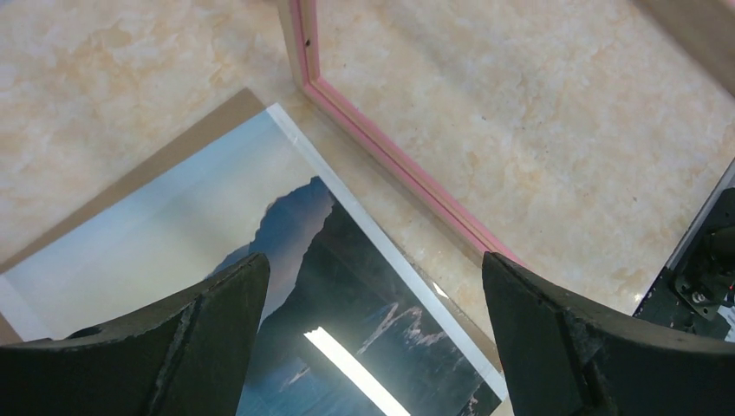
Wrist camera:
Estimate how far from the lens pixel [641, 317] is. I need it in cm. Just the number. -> 45.7
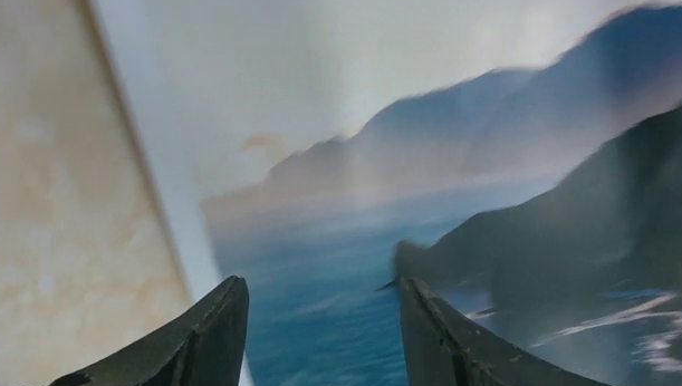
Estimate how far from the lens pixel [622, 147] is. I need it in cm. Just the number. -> 25.0
